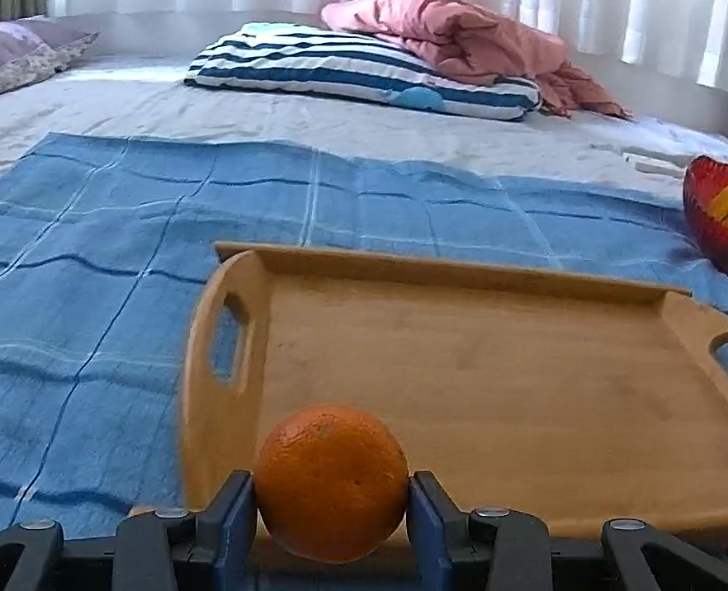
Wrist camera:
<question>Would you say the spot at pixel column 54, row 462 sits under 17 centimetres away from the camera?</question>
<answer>no</answer>
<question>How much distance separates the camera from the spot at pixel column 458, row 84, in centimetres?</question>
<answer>117.0 centimetres</answer>
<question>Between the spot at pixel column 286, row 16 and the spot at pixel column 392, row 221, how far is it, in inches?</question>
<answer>50.5 inches</answer>
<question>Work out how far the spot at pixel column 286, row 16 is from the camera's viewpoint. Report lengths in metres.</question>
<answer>1.597 metres</answer>
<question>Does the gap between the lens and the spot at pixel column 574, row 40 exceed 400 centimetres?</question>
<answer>no</answer>
